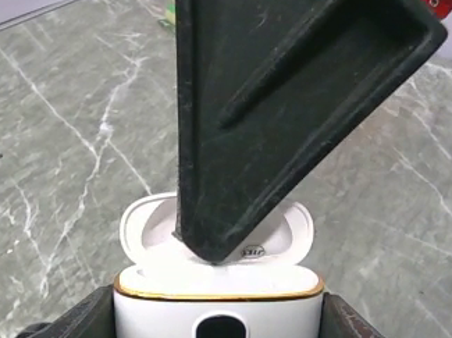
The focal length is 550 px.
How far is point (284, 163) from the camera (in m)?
0.133
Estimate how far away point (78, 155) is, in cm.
52.0
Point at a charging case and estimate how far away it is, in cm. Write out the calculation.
Position in the image: (234, 324)
Opposite edges: (114, 287), (322, 301)
Apparent size = √((322 - 114)² + (301 - 287)²) = 208 px
Actual size ≈ 5.1 cm
Distance = focal length × actual size / apparent size = 550 × 5.1 / 208 = 13.5 cm
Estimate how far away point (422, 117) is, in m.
0.571
